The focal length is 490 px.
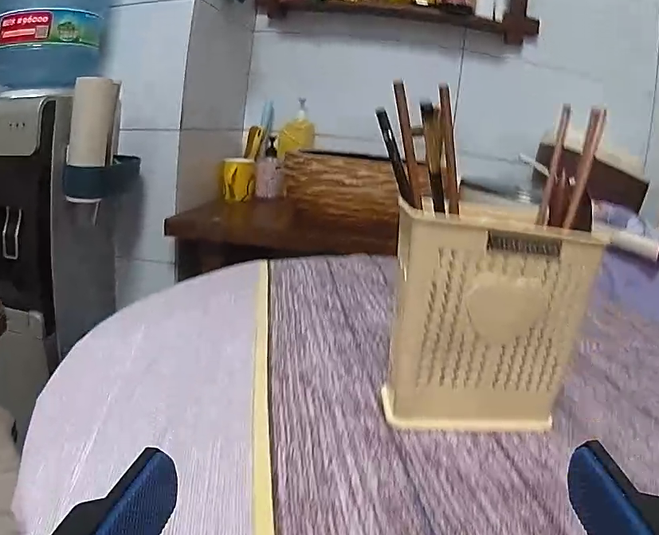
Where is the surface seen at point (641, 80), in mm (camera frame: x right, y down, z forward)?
(884, -571, 1137)

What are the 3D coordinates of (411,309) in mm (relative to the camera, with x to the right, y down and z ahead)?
(52, 26, 307)

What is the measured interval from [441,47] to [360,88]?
0.25 meters

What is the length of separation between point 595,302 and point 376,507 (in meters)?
0.56

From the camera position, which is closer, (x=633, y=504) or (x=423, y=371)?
(x=633, y=504)

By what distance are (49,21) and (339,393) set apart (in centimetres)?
88.3

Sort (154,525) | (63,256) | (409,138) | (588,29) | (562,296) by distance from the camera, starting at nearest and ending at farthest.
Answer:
(154,525) → (562,296) → (409,138) → (63,256) → (588,29)

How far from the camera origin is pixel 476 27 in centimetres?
116.4

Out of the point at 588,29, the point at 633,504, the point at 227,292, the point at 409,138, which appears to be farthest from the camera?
the point at 588,29

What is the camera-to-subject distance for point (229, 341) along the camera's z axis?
444 mm

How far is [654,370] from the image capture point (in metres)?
0.44

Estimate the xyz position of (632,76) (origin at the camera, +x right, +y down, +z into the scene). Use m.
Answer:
(0.854, -0.576, 1.141)

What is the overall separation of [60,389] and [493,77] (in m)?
1.26

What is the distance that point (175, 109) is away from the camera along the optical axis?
97.4 cm

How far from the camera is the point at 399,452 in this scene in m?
0.30

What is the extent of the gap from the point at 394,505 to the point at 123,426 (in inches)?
7.43

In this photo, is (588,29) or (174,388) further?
(588,29)

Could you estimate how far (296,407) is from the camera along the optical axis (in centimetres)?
34.9

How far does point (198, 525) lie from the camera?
0.23 meters

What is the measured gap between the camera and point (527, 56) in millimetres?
1187

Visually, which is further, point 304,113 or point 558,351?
point 304,113

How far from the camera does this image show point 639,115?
116.6cm

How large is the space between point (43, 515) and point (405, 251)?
10.68 inches
